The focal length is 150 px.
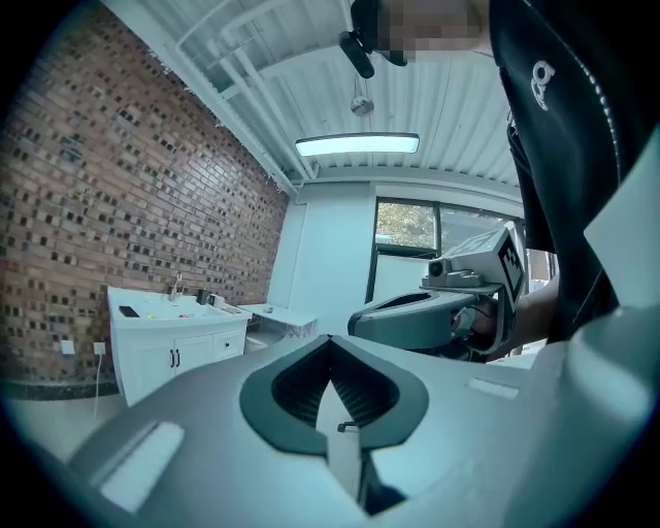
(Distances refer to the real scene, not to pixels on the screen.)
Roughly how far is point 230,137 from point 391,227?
1842 millimetres

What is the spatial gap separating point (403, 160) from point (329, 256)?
1.363m

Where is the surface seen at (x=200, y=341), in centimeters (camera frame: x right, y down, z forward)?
(-71.7, 47.7, 70.1)

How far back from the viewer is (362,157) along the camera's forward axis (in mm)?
1532

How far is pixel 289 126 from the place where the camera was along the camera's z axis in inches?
45.77

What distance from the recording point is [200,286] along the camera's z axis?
106.6cm

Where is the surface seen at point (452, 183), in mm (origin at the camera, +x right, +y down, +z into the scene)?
(1386, -835, 1306)

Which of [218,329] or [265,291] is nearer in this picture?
[218,329]

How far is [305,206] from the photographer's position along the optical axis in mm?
1987

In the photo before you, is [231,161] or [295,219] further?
[295,219]

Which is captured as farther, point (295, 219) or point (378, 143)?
point (295, 219)

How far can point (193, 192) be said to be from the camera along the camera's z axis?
862 mm

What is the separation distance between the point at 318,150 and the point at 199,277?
1.417 m

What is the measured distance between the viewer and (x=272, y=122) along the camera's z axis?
106.9 cm

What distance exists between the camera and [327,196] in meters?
1.923

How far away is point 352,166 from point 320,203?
609 mm

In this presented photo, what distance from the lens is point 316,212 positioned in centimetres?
192.1

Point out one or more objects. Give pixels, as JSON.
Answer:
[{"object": "cabinet", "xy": [174, 351]}]
